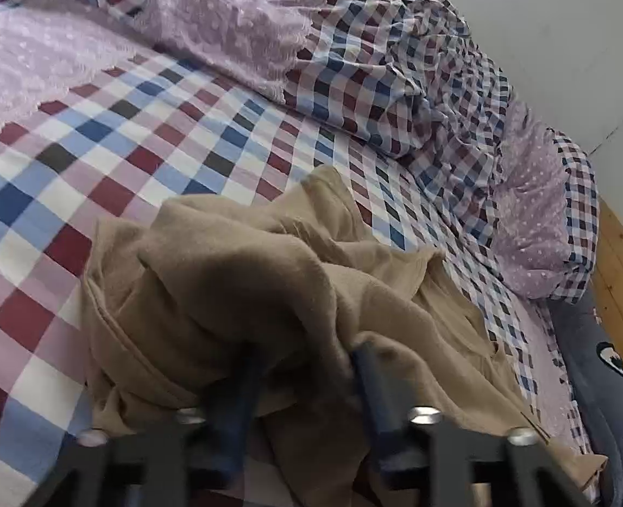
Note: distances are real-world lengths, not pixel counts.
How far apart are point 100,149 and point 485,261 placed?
0.622 meters

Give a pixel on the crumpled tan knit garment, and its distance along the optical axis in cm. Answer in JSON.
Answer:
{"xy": [256, 282], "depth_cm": 8.7}

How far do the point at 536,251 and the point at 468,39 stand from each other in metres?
0.597

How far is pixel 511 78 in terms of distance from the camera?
968 mm

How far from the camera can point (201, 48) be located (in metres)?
0.345

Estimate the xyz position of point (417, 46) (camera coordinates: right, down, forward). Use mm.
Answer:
(223, -435, 580)

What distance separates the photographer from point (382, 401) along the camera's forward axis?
7.8 centimetres

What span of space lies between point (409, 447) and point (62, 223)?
7.25 inches

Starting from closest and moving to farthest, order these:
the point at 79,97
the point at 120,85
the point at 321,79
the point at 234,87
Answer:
the point at 79,97 → the point at 120,85 → the point at 234,87 → the point at 321,79

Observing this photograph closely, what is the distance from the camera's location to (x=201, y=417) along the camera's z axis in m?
0.071

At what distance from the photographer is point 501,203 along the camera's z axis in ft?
2.189

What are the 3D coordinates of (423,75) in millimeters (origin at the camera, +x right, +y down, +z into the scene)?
(228, -362, 583)

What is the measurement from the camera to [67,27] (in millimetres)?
249

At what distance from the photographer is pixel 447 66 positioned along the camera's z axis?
630 millimetres

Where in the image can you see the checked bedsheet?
(12,216)

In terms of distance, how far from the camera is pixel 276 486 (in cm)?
12.2

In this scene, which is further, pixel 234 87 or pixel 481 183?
pixel 481 183

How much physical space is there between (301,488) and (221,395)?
0.082 meters

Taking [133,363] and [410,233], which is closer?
[133,363]
